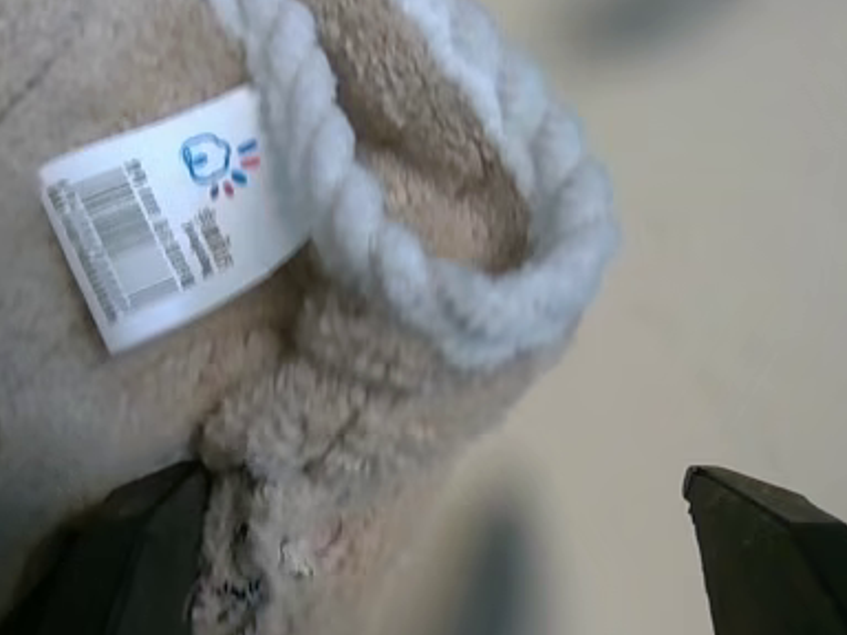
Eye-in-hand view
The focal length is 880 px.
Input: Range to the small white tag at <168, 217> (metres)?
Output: 0.111 metres
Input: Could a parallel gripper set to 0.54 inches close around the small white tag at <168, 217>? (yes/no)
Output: no
